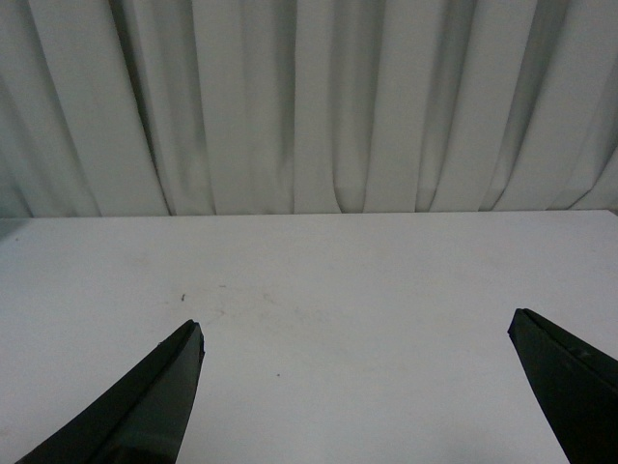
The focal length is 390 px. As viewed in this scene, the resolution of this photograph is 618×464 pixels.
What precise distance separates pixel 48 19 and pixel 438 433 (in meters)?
0.646

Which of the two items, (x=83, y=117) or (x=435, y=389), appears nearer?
(x=435, y=389)

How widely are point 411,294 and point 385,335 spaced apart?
91 millimetres

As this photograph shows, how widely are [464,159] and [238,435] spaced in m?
0.507

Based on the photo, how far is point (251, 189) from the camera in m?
0.639

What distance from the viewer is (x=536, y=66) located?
53.7 centimetres

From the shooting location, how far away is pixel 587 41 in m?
0.503

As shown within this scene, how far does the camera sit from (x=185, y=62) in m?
0.516

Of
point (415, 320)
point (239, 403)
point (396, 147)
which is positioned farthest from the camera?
point (396, 147)

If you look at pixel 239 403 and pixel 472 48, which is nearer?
pixel 239 403

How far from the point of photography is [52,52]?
1.632 feet

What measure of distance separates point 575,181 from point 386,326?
0.446 m

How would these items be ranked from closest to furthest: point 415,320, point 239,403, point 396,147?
point 239,403, point 415,320, point 396,147

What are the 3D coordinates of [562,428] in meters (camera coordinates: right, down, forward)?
(0.055, 0.041, 0.082)

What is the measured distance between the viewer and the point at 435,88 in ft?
1.790

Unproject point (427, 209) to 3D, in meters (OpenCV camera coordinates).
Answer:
(0.204, -0.047, 0.664)

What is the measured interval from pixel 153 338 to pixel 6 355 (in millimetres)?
162

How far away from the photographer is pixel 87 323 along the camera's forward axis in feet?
1.561

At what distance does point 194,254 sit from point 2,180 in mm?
346

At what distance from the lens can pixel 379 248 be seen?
597mm

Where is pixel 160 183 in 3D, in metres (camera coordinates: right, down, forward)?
(-0.247, -0.089, 0.637)

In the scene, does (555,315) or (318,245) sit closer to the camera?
(555,315)

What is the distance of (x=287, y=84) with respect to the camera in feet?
1.800
